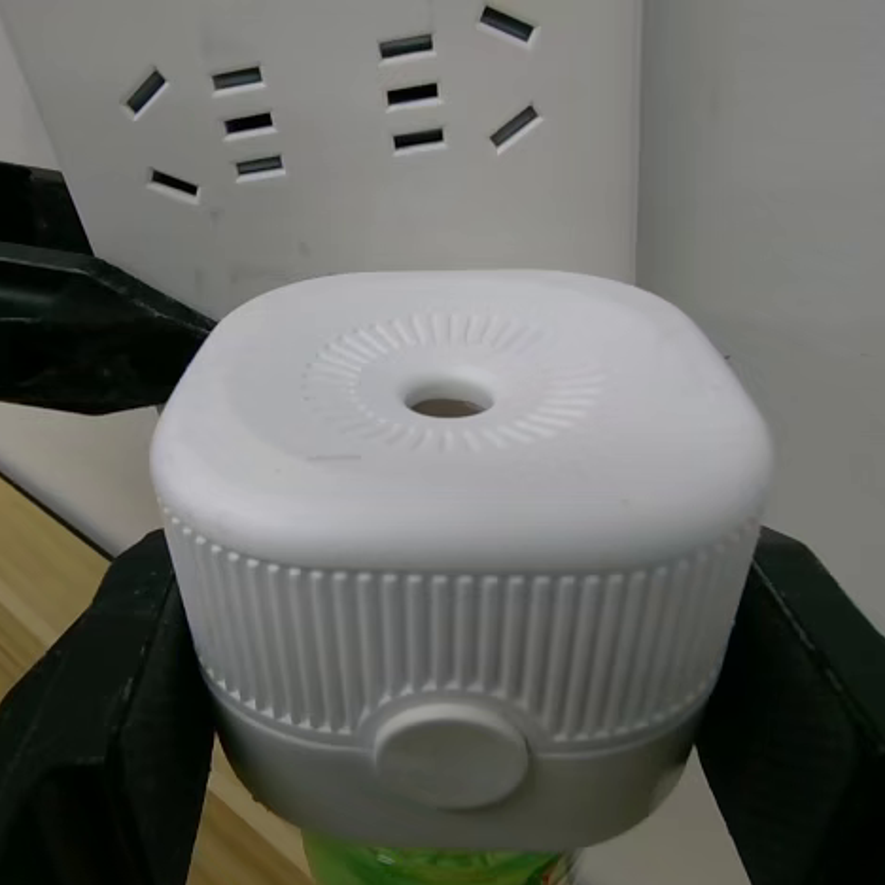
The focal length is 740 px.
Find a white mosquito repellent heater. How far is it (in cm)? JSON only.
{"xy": [462, 496], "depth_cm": 5.8}
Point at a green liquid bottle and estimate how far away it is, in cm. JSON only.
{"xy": [358, 874], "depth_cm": 8.6}
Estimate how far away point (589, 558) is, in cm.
5.7
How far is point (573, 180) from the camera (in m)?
0.101
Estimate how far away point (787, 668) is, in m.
0.067
